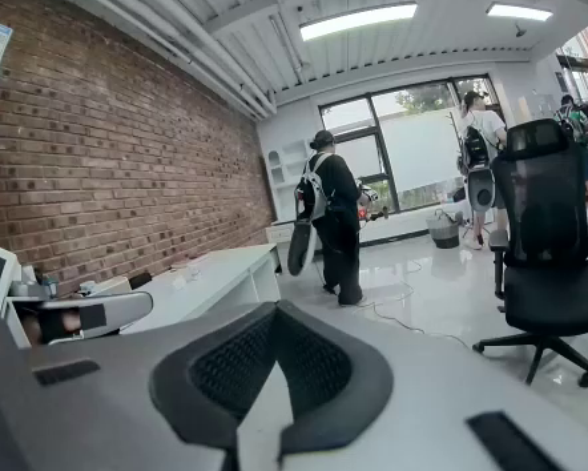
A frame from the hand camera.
Which is at less depth: the surface at [168, 201] or the surface at [430, 119]? Answer in JSON.
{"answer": "surface at [168, 201]"}
Guess how far the surface at [385, 202] is from the lens. [m] Answer in JSON.
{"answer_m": 3.20}
Along the viewing direction, how far away is the surface at [204, 152], in m? Answer in JSON.
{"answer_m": 1.68}
How do the surface at [339, 132] and the surface at [127, 189] compare, which is closer to the camera? Answer in JSON.
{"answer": "surface at [127, 189]"}
